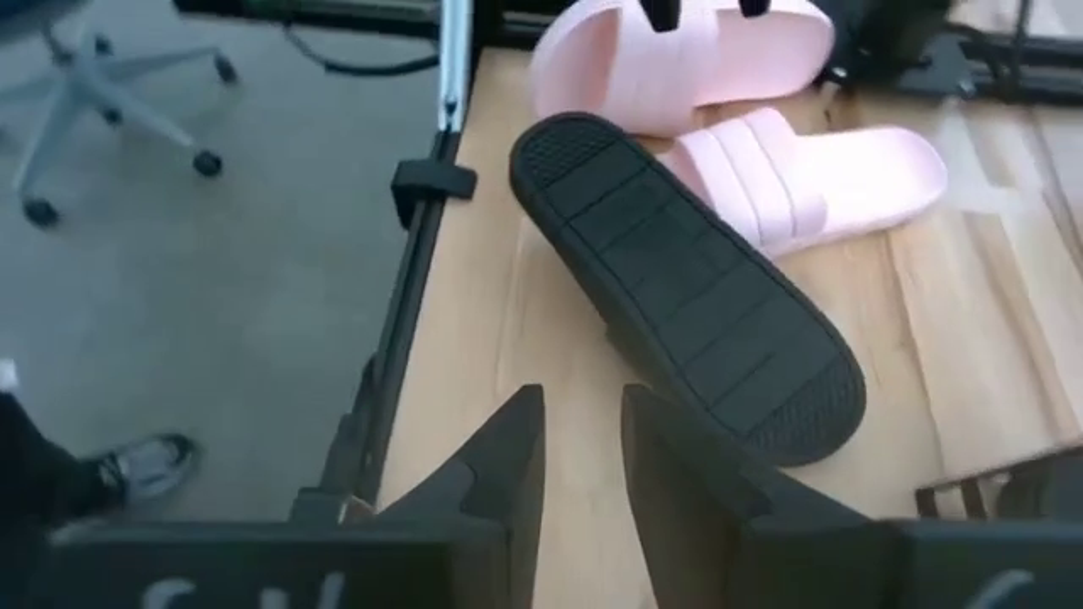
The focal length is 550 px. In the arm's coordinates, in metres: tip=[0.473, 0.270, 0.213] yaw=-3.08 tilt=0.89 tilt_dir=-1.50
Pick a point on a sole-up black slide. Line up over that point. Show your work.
Sole-up black slide: pixel (720, 330)
Spot straight below the gripper: (558, 542)
Offset right in the picture ≈ 0.089 m
Offset up in the picture ≈ 0.103 m
Picture right, in the arm's axes = (cos(yaw), sin(yaw)) = (cos(-3.08), sin(-3.08)) = (-0.998, -0.062)
Picture up, in the arm's axes = (-sin(yaw), cos(yaw)) = (0.062, -0.998)
Move = offset right × picture right + offset up × picture up = 0.089 × (-0.998, -0.062) + 0.103 × (0.062, -0.998) = (-0.082, -0.108) m
New position = tip + move = (0.473, 0.270) + (-0.082, -0.108) = (0.391, 0.162) m
Distance to move = √((-0.082)² + (-0.108)²) = 0.136 m
Lined up already (within 0.02 m)? 0.136 ≥ 0.02, so no
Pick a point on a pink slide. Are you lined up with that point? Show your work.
Pink slide: pixel (633, 75)
Spot straight below the gripper: (558, 542)
Offset right in the picture ≈ 0.058 m
Offset up in the picture ≈ 0.309 m
Picture right, in the arm's axes = (cos(yaw), sin(yaw)) = (cos(-3.08), sin(-3.08)) = (-0.998, -0.062)
Picture up, in the arm's axes = (-sin(yaw), cos(yaw)) = (0.062, -0.998)
Move = offset right × picture right + offset up × picture up = 0.058 × (-0.998, -0.062) + 0.309 × (0.062, -0.998) = (-0.039, -0.312) m
New position = tip + move = (0.473, 0.270) + (-0.039, -0.312) = (0.434, -0.042) m
Distance to move = √((-0.039)² + (-0.312)²) = 0.314 m
Lined up (within 0.02 m)? 0.314 ≥ 0.02, so no
